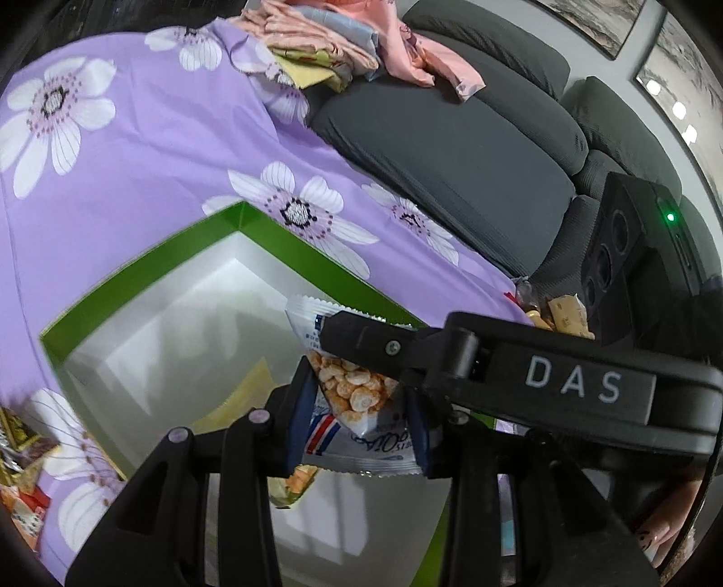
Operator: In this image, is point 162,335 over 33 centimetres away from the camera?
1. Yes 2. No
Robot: 2. No
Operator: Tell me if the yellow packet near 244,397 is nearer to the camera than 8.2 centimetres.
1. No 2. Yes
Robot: 1. No
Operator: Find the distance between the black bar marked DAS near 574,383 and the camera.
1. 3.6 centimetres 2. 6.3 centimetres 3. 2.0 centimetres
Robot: 1. 3.6 centimetres
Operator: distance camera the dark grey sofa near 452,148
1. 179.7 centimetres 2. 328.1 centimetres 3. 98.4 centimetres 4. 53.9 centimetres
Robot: 4. 53.9 centimetres
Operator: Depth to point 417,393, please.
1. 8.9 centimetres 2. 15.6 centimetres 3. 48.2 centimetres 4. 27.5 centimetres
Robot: 1. 8.9 centimetres
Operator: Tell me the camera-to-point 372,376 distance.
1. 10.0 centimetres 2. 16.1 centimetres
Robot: 1. 10.0 centimetres
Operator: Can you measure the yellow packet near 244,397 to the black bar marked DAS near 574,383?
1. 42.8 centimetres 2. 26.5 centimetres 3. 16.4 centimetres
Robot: 3. 16.4 centimetres
